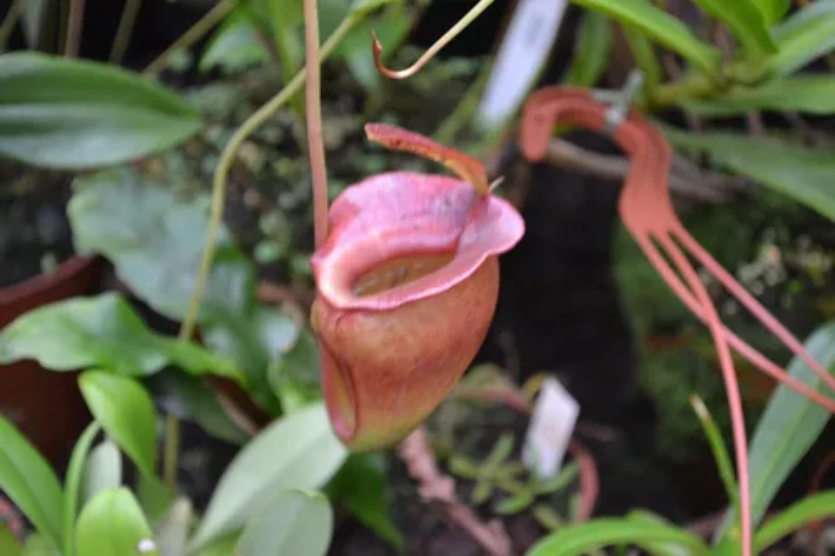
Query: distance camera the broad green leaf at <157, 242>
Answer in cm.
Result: roughly 56.2 centimetres
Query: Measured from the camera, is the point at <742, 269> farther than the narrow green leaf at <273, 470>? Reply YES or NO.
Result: YES
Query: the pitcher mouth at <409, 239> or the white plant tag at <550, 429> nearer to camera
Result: the pitcher mouth
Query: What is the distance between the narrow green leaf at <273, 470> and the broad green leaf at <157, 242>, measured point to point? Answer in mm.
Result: roughly 126 millimetres
